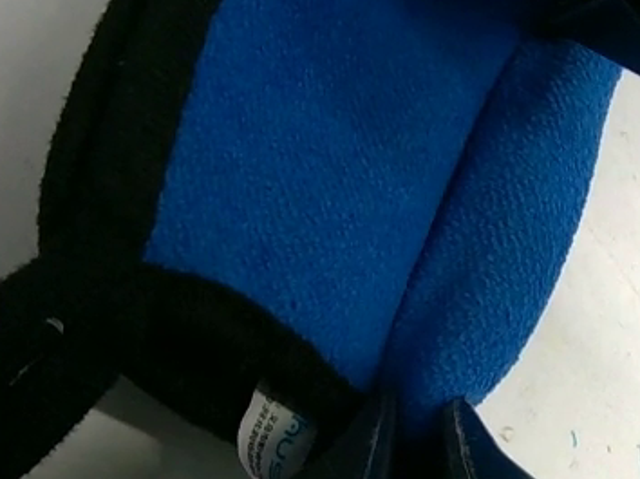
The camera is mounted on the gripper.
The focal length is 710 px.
Check whether the distance from the camera to pixel (463, 366) exceeds 300 mm. Yes or no? Answer: No
How far apart, point to point, are pixel (340, 331) and pixel (250, 147)? Answer: Approx. 38 mm
Which is the closer of the two, pixel (250, 147) or pixel (29, 461)? Answer: Pixel (29, 461)
Say the depth of pixel (340, 331). Answer: Approx. 136 mm
Which of pixel (279, 425) and pixel (472, 225) is at the front, depth-wise? Answer: Pixel (279, 425)
